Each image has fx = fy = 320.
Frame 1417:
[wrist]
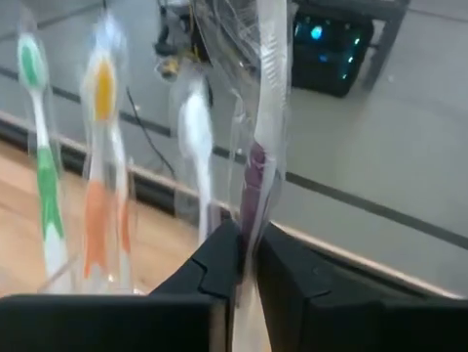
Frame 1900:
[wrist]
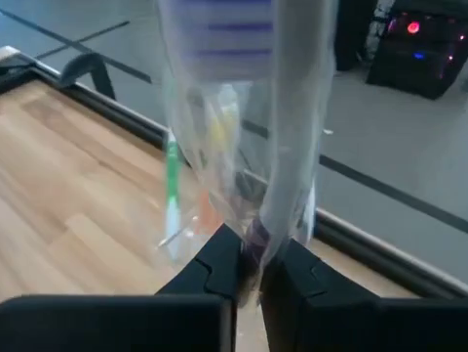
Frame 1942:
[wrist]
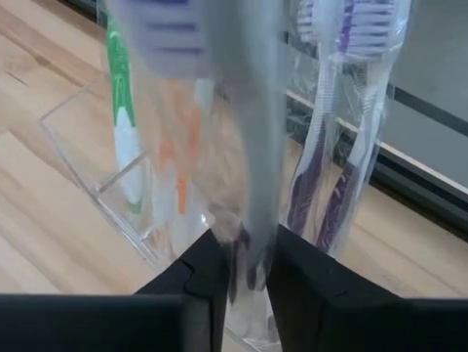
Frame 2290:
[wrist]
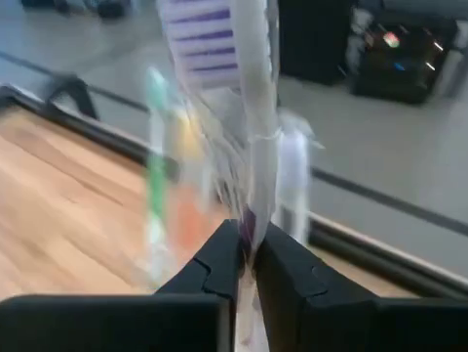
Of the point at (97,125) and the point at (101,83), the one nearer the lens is the point at (97,125).
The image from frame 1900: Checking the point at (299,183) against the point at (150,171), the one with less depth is the point at (299,183).
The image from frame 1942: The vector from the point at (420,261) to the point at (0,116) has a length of 338 mm.
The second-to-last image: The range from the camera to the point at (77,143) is 245 mm.
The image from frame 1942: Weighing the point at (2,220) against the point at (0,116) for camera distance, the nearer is the point at (2,220).
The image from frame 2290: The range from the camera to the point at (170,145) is 258 mm.
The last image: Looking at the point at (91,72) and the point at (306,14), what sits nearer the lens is the point at (306,14).
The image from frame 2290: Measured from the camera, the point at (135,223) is 350 mm away.
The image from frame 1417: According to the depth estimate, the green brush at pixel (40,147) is 198 mm from the camera.
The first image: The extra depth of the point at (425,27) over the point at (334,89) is 1205 mm.
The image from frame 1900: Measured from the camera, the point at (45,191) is 382 mm away.
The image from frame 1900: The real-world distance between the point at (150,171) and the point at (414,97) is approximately 2171 mm.
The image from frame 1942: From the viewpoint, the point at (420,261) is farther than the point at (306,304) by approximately 144 mm.
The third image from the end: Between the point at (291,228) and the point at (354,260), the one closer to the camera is the point at (291,228).
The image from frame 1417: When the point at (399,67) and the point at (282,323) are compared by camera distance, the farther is the point at (399,67).
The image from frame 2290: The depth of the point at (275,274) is 77 mm.
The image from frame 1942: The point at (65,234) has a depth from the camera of 212 mm.
